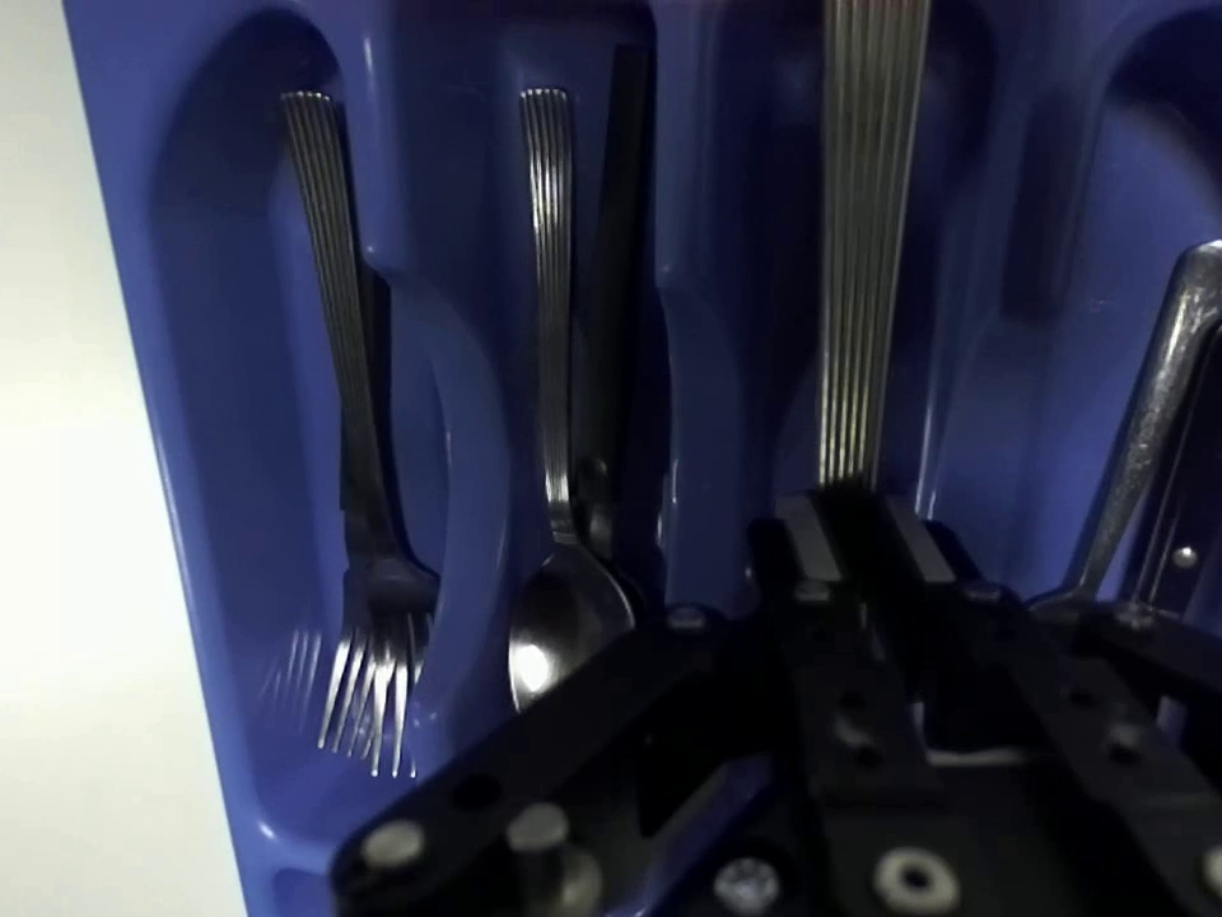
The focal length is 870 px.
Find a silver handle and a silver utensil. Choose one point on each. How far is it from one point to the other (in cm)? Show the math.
Silver handle: at (547, 135), depth ~ 22.1 cm
Silver utensil: at (390, 590), depth ~ 27.8 cm
Offset in the image plane ~ 13.7 cm
Depth offset = 27.8 - 22.1 = 5.7 cm
Total distance = sqrt(offset in the image plane**2 + depth offset**2) = sqrt(13.7**2 + 5.7**2) = 14.8 cm
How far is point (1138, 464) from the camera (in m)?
0.215
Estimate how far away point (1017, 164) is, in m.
0.174
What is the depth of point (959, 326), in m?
0.209
